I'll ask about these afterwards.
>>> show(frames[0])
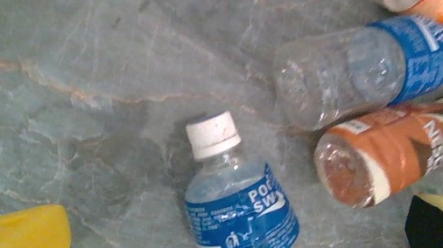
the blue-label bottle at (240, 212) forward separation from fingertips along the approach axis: 7.1 centimeters.
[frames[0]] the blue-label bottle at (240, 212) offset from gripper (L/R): 0.2 centimeters right.
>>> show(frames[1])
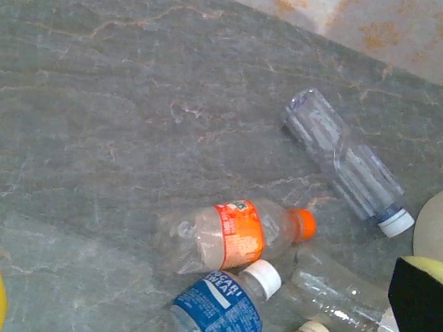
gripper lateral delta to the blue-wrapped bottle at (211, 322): 1.2 centimeters right.
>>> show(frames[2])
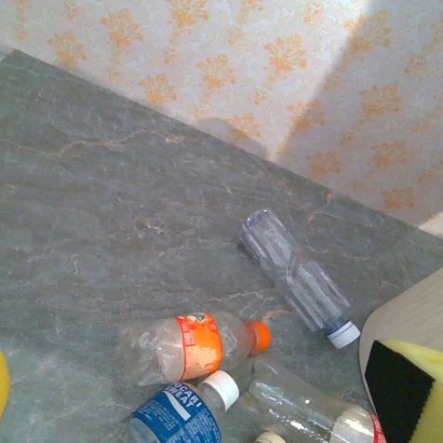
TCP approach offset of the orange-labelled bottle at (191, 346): 17.1 centimeters.
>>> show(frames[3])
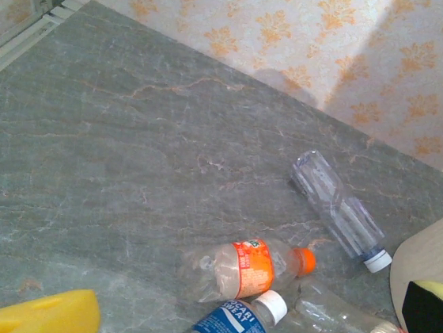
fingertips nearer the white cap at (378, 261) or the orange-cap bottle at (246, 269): The orange-cap bottle.
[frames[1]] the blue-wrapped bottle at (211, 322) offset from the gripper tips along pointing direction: 12.9 centimeters.
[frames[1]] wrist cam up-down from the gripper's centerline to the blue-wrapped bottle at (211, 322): 17.8 centimeters down.
